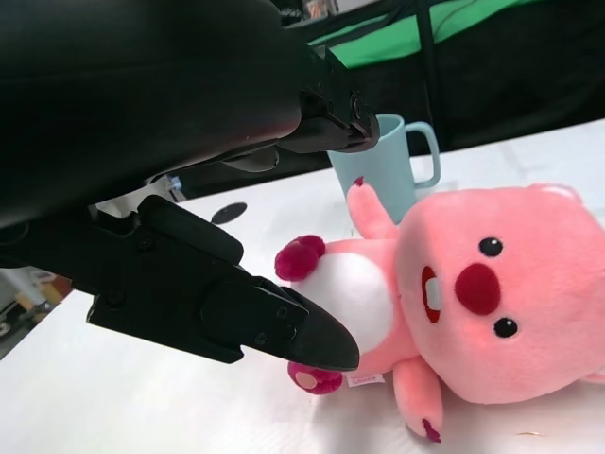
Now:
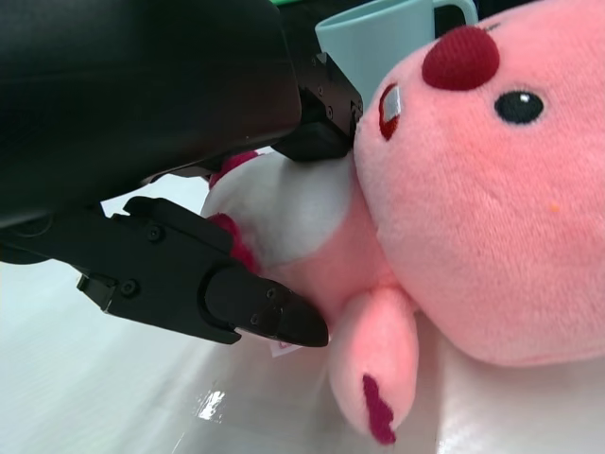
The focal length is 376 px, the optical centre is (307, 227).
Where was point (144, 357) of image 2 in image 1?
[256, 398]
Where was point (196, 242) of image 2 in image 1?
on the gripper
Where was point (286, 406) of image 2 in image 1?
[363, 412]
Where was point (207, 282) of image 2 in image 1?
on the gripper
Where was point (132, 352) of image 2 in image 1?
[245, 396]
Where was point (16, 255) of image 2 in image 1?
on the gripper
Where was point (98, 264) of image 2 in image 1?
on the gripper
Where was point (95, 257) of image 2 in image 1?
on the gripper
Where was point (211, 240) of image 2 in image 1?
on the gripper
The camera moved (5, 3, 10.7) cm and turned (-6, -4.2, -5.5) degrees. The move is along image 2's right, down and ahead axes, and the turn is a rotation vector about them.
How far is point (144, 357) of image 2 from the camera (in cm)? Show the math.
In image 1: (256, 398)
Lens distortion: small
With the camera's turn undone = (256, 398) rotated by (6, 4.2, 5.5) degrees = (272, 347)
Disparity in x = 272 − 144 = 128 px
Pixels from centre = 272 − 307 = -35 px
Depth = (focal length × move right − pixels from centre × move ahead) ÷ disparity = (376 × 5 − (-35) × 10.7) ÷ 128 = (1880 − (-374.5)) ÷ 128 = 2254.5 ÷ 128 = 17.6 cm
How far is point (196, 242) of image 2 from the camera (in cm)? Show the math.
In image 1: it moves with the camera, so can't triangulate
Depth by eye ≈ 9.5 cm
